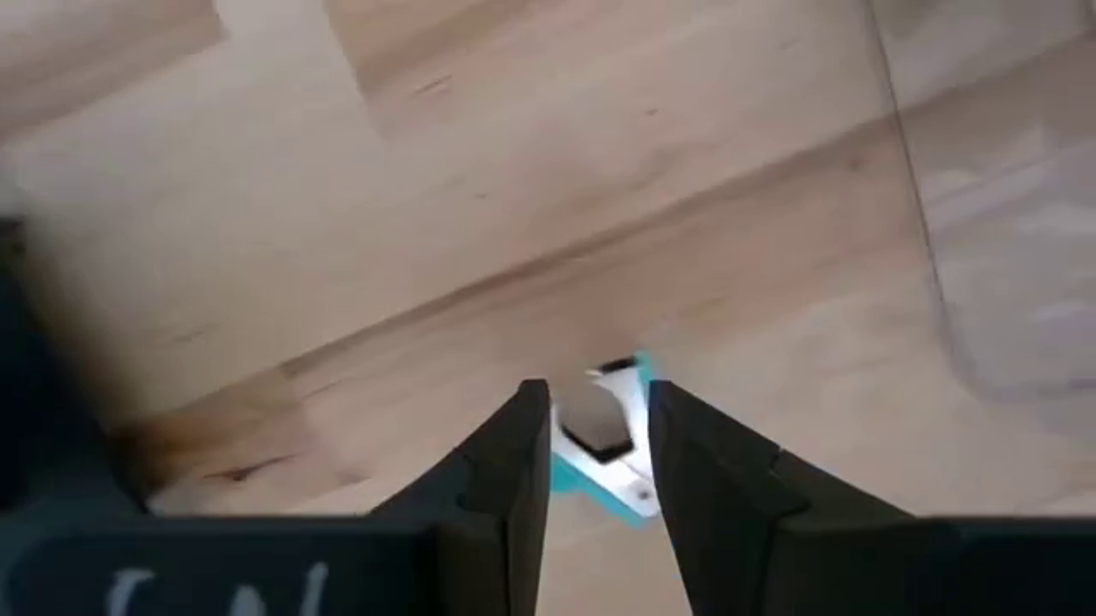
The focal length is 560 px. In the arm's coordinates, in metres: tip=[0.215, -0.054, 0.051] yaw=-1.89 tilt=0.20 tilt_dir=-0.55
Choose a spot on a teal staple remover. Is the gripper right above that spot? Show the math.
Teal staple remover: at (632, 488)
Where the gripper would land: (576, 342)
Gap right in the image ≈ 0.018 m
Gap up in the image ≈ -0.047 m
Image right, in the arm's axes = (cos(yaw), sin(yaw)) = (cos(-1.89), sin(-1.89)) = (-0.314, -0.949)
Image up, in the arm's axes = (-sin(yaw), cos(yaw)) = (0.949, -0.314)
Move = gap right · image right + gap up · image up = 0.018 · (-0.314, -0.949) + (-0.047) · (0.949, -0.314) = (-0.050, -0.002) m
Target = tip + move = (0.215, -0.054) + (-0.050, -0.002) = (0.165, -0.056) m
Length of the move = √((-0.050)² + (-0.002)²) = 0.050 m
Lined up (within 0.02 m)? 0.050 ≥ 0.02, so no
